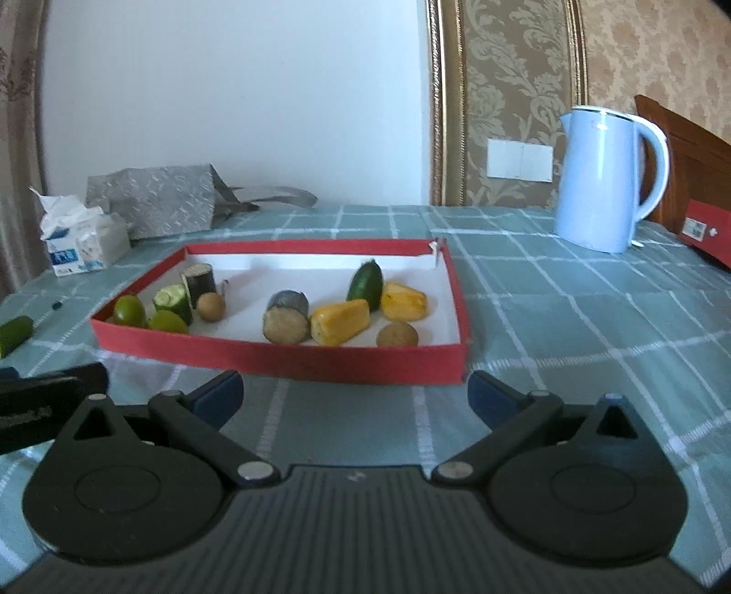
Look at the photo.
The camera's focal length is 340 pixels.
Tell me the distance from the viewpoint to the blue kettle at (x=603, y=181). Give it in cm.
41.4 cm
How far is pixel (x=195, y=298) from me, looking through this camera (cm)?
31.0 cm
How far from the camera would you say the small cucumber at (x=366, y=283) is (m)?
0.292 m
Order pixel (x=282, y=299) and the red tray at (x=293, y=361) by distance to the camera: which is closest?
the red tray at (x=293, y=361)
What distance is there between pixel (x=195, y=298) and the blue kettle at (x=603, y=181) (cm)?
58.9 cm
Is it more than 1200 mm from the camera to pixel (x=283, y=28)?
no
